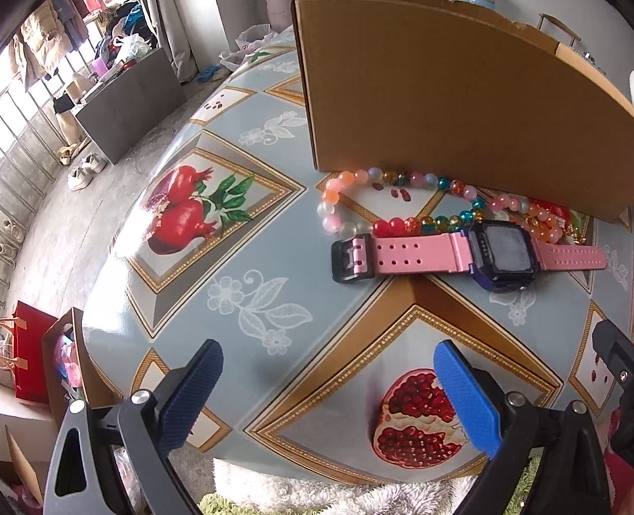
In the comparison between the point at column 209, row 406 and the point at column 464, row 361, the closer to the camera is the point at column 464, row 361.
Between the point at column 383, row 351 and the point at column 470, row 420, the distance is 2.2 inches.
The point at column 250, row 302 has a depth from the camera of 5.2 inches.
